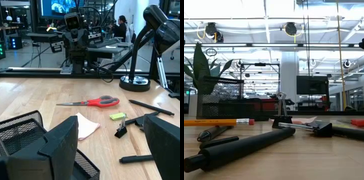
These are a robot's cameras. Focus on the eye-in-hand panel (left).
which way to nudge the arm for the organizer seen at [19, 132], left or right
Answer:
left
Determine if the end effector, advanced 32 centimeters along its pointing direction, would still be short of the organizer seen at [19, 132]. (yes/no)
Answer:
No.
